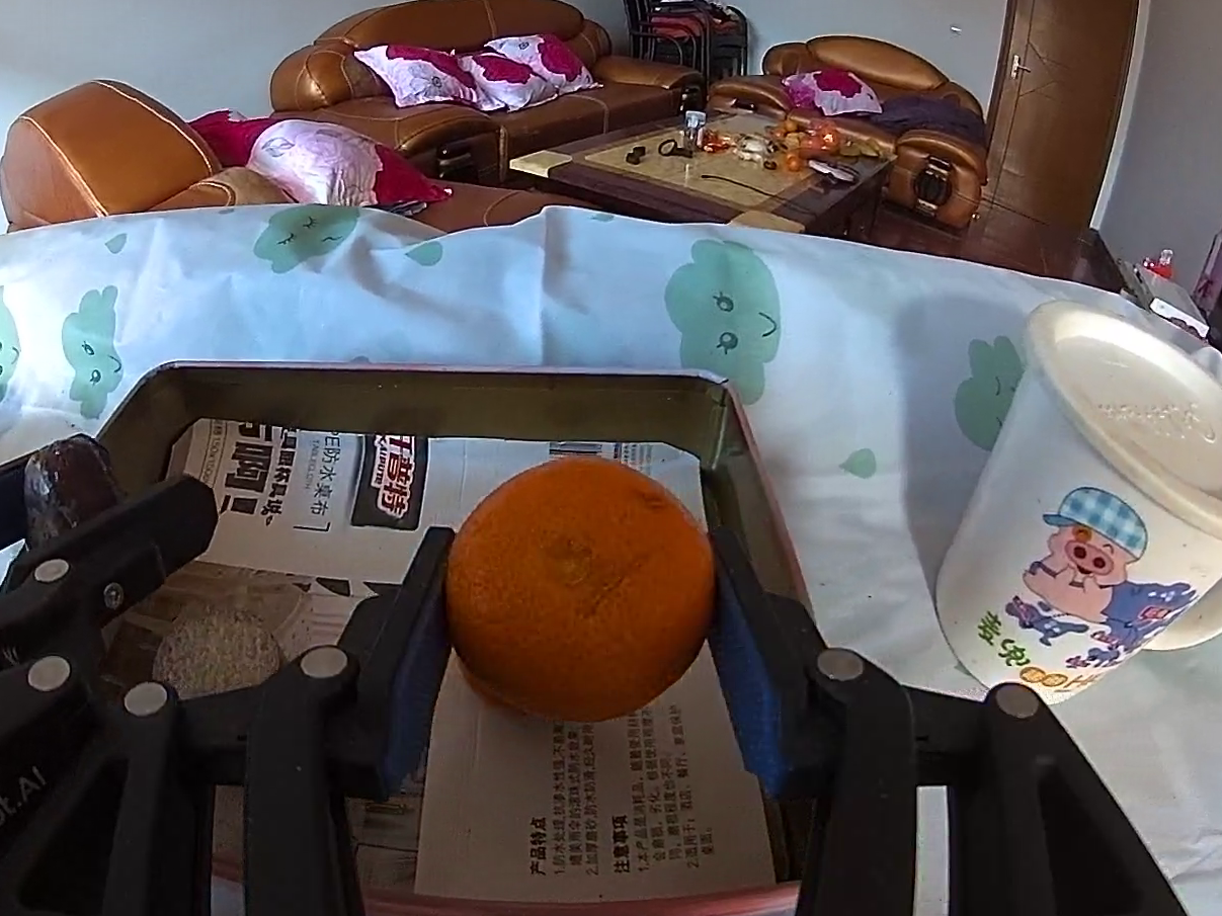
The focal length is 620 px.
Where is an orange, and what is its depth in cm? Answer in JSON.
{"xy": [577, 574], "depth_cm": 8.9}
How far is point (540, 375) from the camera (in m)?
0.190
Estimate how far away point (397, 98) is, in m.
2.025
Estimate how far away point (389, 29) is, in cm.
226.4
